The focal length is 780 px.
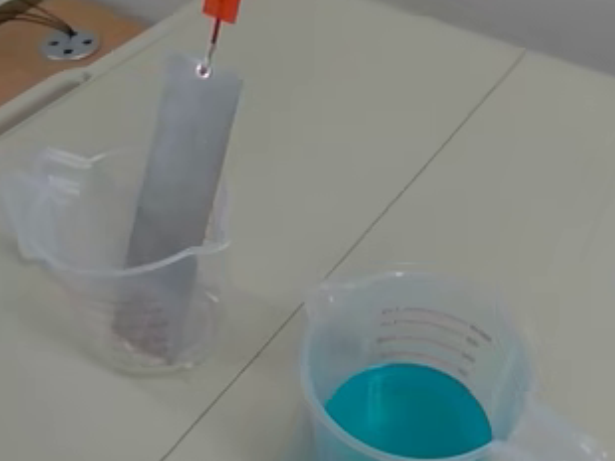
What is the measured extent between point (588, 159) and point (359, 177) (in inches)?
6.54

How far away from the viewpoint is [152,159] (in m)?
0.40

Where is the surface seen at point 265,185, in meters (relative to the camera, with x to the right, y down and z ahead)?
(-0.027, -0.030, 0.527)

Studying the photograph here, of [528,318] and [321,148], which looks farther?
[321,148]

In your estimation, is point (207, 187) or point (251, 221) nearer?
point (207, 187)

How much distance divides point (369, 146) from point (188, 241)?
20.0 centimetres

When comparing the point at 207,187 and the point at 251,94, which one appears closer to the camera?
the point at 207,187

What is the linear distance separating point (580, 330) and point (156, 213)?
0.24 meters

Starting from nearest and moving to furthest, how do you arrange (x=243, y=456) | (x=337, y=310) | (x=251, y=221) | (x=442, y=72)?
1. (x=337, y=310)
2. (x=243, y=456)
3. (x=251, y=221)
4. (x=442, y=72)

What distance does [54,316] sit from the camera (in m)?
0.45

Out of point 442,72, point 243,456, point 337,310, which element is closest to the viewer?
point 337,310

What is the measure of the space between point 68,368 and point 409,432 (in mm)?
184

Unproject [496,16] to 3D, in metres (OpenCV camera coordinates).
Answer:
(0.197, -0.223, 0.795)

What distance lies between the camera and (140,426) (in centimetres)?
39.5

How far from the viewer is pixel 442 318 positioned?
34.3 centimetres

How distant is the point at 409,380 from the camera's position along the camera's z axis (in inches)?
14.40

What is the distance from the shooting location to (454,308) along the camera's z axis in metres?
0.34

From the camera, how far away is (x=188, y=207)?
0.40m

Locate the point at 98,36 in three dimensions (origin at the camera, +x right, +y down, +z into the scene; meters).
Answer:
(-0.280, -0.262, 1.074)

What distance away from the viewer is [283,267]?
0.47 metres

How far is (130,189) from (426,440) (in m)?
0.20

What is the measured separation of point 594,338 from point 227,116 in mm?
236

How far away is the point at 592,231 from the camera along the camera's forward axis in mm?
490
